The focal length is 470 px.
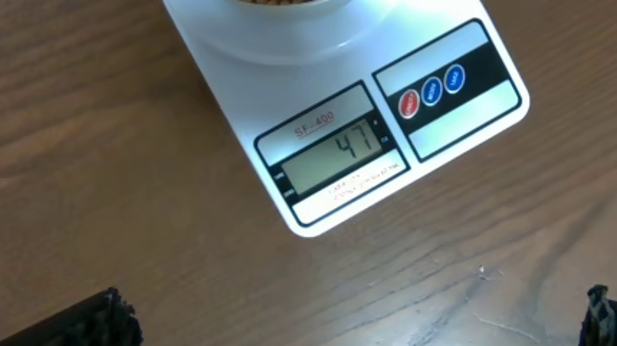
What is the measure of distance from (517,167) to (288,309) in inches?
6.04

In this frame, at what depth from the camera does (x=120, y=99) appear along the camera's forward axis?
28.1 cm

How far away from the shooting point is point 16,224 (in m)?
0.282

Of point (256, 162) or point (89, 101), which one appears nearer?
point (256, 162)

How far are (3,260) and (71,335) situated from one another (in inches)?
9.45

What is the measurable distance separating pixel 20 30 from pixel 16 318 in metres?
0.164

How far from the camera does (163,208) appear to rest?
275 mm

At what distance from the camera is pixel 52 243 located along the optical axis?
280mm

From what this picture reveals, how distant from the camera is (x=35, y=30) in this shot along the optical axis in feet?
0.944

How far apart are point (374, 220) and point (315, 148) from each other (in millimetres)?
54

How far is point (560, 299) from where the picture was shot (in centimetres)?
25.2

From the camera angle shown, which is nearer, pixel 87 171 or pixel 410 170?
pixel 410 170

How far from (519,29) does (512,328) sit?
0.174m

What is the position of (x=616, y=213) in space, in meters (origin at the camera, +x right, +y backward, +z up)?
(0.178, -0.252, -0.024)

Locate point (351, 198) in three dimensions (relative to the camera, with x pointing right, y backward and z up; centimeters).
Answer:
(2.4, -25.1, -1.4)

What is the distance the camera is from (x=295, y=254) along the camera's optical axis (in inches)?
10.52

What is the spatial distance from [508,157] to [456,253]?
0.207 feet

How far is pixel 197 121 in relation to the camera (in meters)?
0.276

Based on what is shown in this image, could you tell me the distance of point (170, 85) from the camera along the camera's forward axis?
0.279 meters

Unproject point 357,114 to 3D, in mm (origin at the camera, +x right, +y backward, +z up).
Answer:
(27, -248, 32)

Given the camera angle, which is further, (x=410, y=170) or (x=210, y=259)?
(x=210, y=259)
